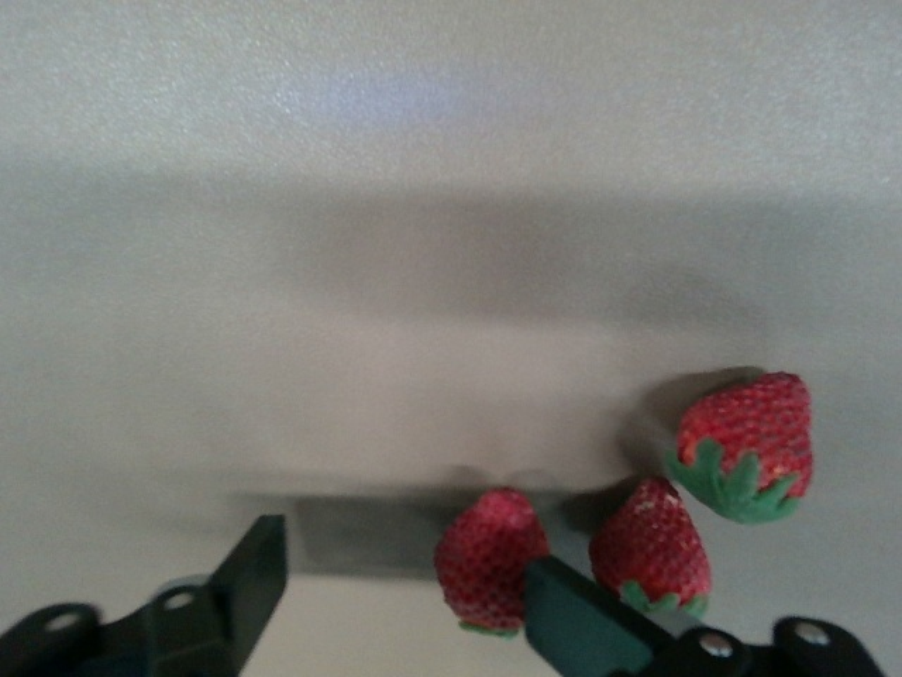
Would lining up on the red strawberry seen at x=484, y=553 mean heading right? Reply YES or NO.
YES
